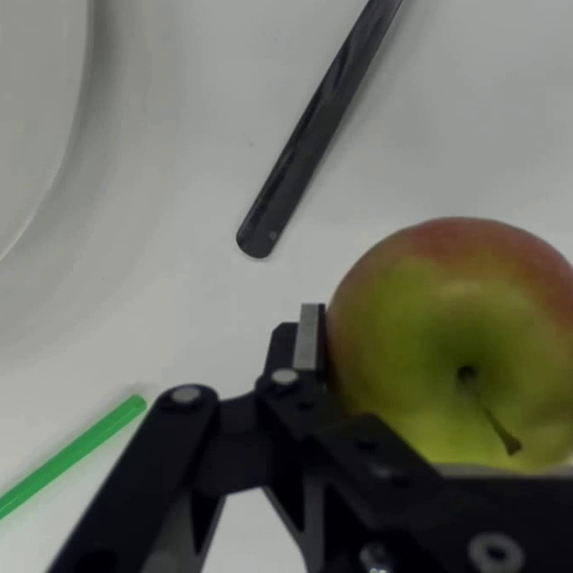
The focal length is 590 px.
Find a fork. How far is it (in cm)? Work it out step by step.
Location: (331, 102)
Edge pixels: (316, 88), (352, 109)
Size in pixels = sqrt((352 - 316)**2 + (109 - 88)**2) = 42 px
Actual size ~ 1.5 cm
Depth = focal length * actual size / size in pixels = 590 * 1.5 / 42 = 21.1 cm
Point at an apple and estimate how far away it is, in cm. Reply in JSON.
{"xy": [469, 298], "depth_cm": 13.0}
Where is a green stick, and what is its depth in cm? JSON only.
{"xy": [26, 488], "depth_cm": 25.8}
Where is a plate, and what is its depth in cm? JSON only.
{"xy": [39, 109], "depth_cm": 21.3}
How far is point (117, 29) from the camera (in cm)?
22.7
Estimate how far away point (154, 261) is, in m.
0.240
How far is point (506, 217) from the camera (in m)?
0.222
